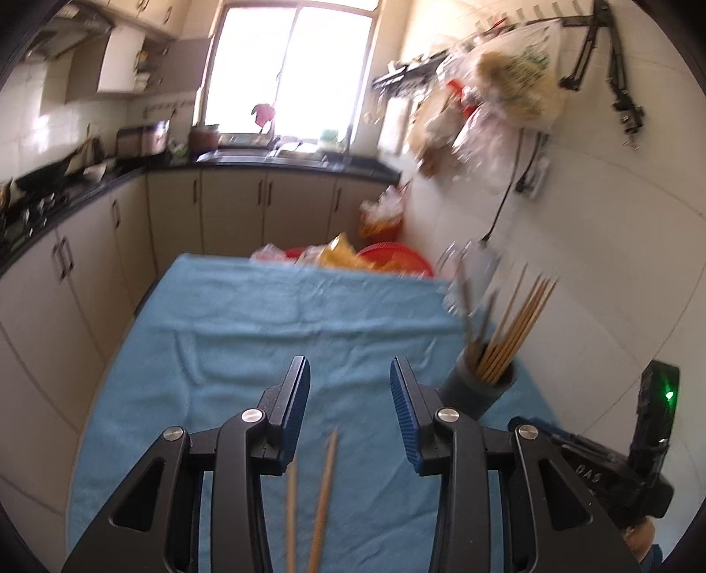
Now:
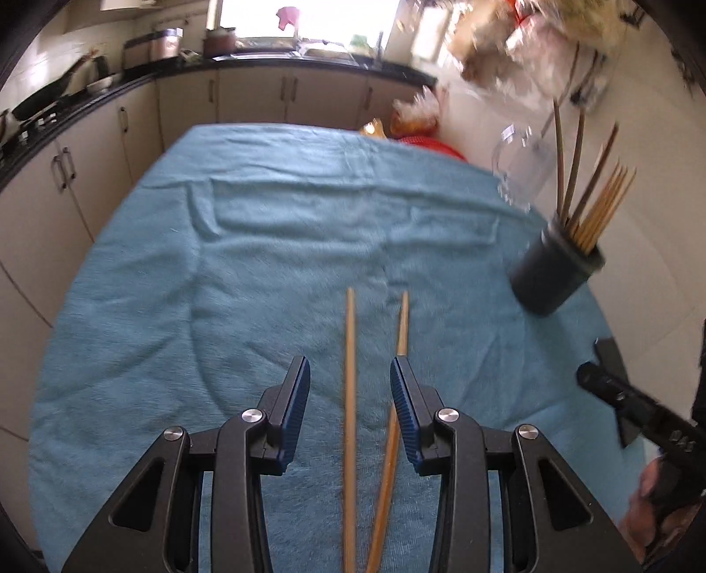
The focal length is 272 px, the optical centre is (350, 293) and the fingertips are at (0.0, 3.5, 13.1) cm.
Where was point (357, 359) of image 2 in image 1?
[297, 475]
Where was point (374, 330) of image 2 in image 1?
[310, 457]
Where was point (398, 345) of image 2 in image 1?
[326, 467]
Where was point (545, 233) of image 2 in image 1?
[455, 368]
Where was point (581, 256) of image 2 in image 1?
[487, 386]
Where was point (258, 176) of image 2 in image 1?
[228, 327]
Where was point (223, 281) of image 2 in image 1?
[207, 420]
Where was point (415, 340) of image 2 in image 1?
[339, 463]
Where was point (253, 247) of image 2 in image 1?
[226, 394]
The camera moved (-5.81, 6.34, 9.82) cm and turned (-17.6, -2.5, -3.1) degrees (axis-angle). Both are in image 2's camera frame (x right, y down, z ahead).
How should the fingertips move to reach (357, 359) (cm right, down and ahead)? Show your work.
Match in image 1: (297, 475)
Lens distortion: too large to triangulate
Depth by eye ≈ 18.7 cm
Right of the camera = (x − centre x) × depth / focal length = (357 − 350) × 18.7 / 272 = 0.5 cm
Down from the camera = (y − centre y) × depth / focal length = (359 − 293) × 18.7 / 272 = 4.5 cm
Offset = (right, down, depth) − fingertips = (0.5, 4.5, 18.7) − (0.0, 3.5, 13.1) = (0.5, 1.0, 5.6) cm
Between the fingers? no
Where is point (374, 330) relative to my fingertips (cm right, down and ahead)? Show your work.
Match in image 1: (310, 457)
Lens distortion: too large to triangulate
Depth by eye ≈ 20.4 cm
Right of the camera = (x − centre x) × depth / focal length = (374 − 350) × 20.4 / 272 = 1.8 cm
Down from the camera = (y − centre y) × depth / focal length = (330 − 293) × 20.4 / 272 = 2.8 cm
Offset = (right, down, depth) − fingertips = (1.8, 2.8, 20.4) − (0.0, 3.5, 13.1) = (1.8, -0.7, 7.3) cm
Between the fingers? no
